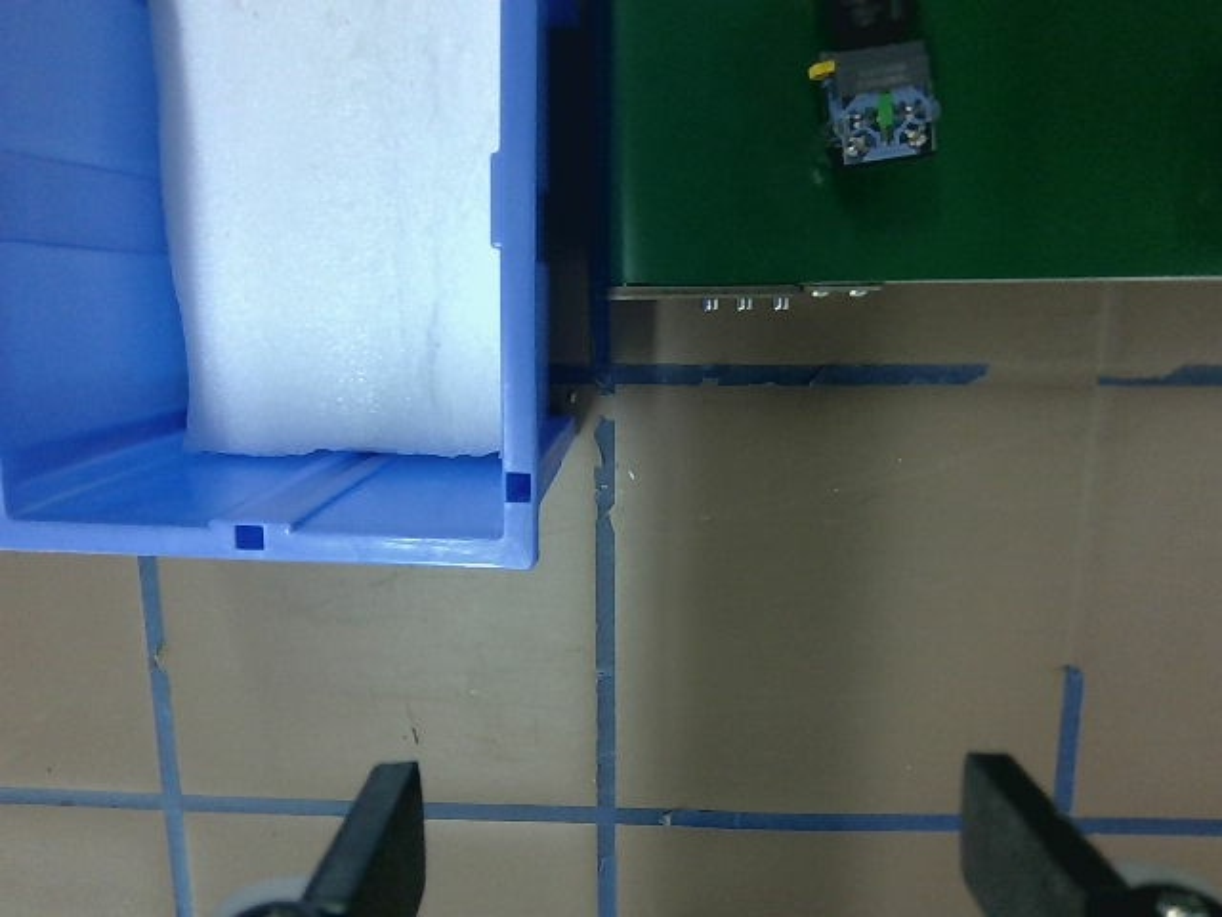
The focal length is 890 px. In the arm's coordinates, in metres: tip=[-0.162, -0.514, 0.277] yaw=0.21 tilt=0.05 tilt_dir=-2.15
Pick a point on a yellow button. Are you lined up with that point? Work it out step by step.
Yellow button: pixel (821, 71)
Where the gripper would land: (665, 491)
Error right in the picture ~ 0.059 m
Error up in the picture ~ 0.172 m
Picture right, in the arm's axes = (cos(yaw), sin(yaw)) = (cos(0.21), sin(0.21)) = (0.978, 0.208)
Picture up, in the arm's axes = (-sin(yaw), cos(yaw)) = (-0.208, 0.978)
Move = error right * picture right + error up * picture up = 0.059 * (0.978, 0.208) + 0.172 * (-0.208, 0.978) = (0.022, 0.180) m
New position = tip + move = (-0.162, -0.514) + (0.022, 0.180) = (-0.140, -0.334) m
Length of the move = sqrt(0.022**2 + 0.180**2) = 0.181 m
Lined up (within 0.02 m)? 0.181 >= 0.02, so no
